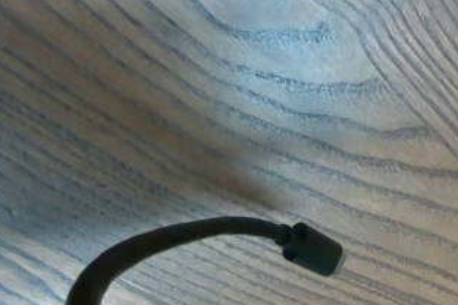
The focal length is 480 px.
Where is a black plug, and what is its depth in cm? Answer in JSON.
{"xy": [311, 250], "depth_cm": 20.1}
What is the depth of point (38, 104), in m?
0.150
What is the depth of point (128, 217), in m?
0.174
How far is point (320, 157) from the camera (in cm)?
18.8
